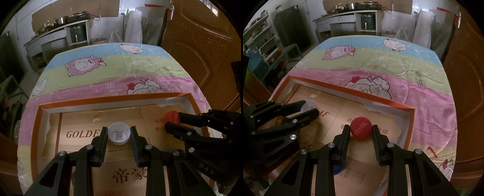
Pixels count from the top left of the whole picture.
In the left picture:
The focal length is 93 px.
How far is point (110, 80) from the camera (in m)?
0.20
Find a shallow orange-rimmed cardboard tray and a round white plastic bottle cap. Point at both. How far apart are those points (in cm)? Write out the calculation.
Shallow orange-rimmed cardboard tray: at (105, 99), depth ≈ 13.8 cm
Round white plastic bottle cap: at (119, 134), depth ≈ 12.2 cm
Offset in the image plane ≈ 5.3 cm
Depth offset = 13.8 - 12.2 = 1.6 cm
Distance = √(offset in the image plane² + depth offset²) = √(5.3² + 1.6²) = 5.5 cm
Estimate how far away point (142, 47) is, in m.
0.34
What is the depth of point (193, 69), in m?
0.44
